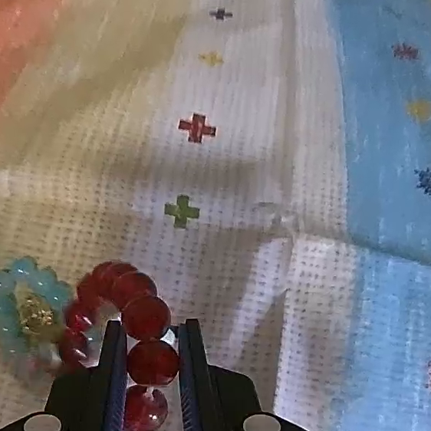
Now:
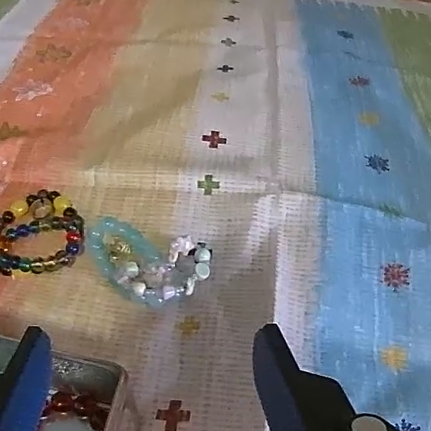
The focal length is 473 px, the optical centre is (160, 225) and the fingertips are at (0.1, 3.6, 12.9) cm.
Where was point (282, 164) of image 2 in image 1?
[299, 179]
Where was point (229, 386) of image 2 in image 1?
out of view
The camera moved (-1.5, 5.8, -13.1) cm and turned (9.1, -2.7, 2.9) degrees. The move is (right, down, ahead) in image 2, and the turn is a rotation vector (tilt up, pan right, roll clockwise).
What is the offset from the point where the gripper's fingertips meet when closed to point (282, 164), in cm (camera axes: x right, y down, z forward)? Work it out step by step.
Match in image 1: (299, 179)
Lens distortion: small
Without the rotation = (299, 179) rotated by (-9.1, 2.7, -2.9) degrees = (322, 247)
Parallax in y = 247 − 164 = 83 px
Pixels from centre = 247 − 225 = 22 px
Depth = (focal length × move down − pixels from centre × move ahead) / parallax = (473 × 5.8 − 22 × (-13.1)) / 83 = (2743.4 − (-288.2)) / 83 = 3031.6 / 83 = 36.5 cm
Right of the camera ≈ 9.7 cm
Down from the camera ≈ -4.9 cm
From the fingertips = (right, down, depth) − fingertips = (9.7, -4.9, 36.5) − (0.1, 3.6, 12.9) = (9.6, -8.5, 23.6) cm
Between the fingers? no
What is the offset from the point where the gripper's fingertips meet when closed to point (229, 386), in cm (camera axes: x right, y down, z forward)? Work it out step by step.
Match in image 1: out of view, so can't triangulate
Depth by eye ≈ 25.3 cm
Right of the camera ≈ 3.9 cm
Down from the camera ≈ 9.1 cm
From the fingertips = (right, down, depth) − fingertips = (3.9, 9.1, 25.3) − (0.1, 3.6, 12.9) = (3.8, 5.5, 12.4) cm
Between the fingers? no
